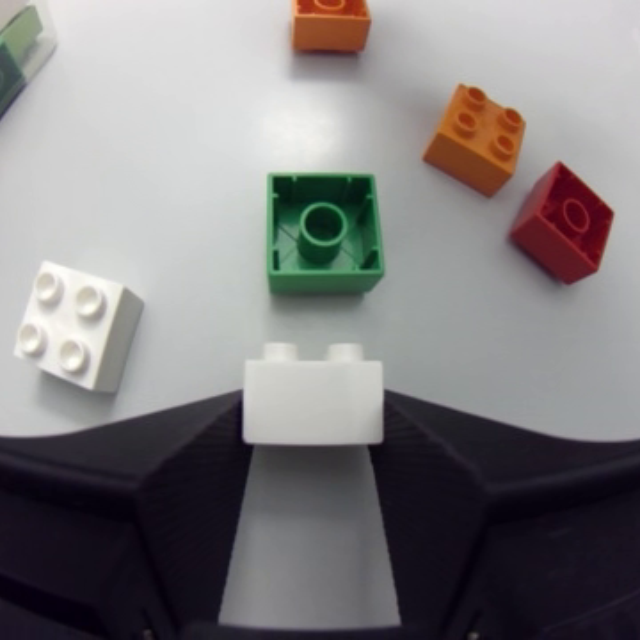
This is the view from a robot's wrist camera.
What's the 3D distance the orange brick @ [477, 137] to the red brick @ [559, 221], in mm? 42
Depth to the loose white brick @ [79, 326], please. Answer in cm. 10.1
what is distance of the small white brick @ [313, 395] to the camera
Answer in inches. 3.5
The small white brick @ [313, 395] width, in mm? 20
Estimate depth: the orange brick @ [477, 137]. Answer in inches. 5.1
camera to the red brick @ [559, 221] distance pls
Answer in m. 0.124
